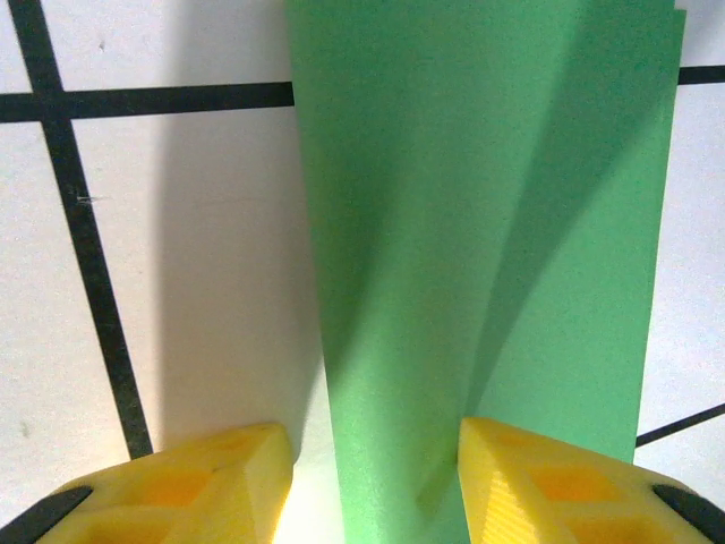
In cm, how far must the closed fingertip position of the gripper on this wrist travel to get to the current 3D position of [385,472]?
1.1

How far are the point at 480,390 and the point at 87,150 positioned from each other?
3.51 inches

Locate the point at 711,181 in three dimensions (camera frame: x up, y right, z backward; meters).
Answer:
(0.024, 0.092, -0.116)

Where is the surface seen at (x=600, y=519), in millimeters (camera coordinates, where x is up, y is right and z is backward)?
(-32, 32, -58)

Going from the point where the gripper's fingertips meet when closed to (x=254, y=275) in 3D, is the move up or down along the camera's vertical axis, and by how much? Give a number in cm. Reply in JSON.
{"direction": "up", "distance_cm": 3.4}

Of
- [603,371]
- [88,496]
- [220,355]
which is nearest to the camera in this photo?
[88,496]

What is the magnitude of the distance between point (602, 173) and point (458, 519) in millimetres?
89

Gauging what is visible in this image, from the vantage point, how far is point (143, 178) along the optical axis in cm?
7.2

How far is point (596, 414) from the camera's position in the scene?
0.118 meters

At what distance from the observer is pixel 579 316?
107 millimetres

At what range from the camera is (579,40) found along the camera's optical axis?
0.295 feet

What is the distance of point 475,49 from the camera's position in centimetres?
8.2

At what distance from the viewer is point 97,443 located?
0.079 m

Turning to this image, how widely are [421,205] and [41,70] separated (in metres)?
0.064

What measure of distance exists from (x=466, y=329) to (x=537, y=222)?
2.8 centimetres

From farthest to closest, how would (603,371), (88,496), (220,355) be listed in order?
1. (603,371)
2. (220,355)
3. (88,496)

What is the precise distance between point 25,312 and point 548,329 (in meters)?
0.103

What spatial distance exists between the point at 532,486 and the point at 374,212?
5.1 cm

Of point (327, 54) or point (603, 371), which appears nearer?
point (327, 54)

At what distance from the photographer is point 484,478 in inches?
3.03

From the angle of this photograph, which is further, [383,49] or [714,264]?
[714,264]

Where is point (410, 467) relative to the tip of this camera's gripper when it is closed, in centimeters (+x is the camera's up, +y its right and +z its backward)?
(-0.9, 1.0, -0.7)

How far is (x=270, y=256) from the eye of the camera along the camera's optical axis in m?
0.082

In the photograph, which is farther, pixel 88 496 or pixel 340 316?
pixel 340 316

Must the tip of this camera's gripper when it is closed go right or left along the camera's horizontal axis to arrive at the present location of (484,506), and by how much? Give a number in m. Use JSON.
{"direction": "right", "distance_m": 0.020}

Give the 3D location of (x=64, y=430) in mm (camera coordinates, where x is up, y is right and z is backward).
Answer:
(-27, -51, -76)

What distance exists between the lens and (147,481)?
0.068 m
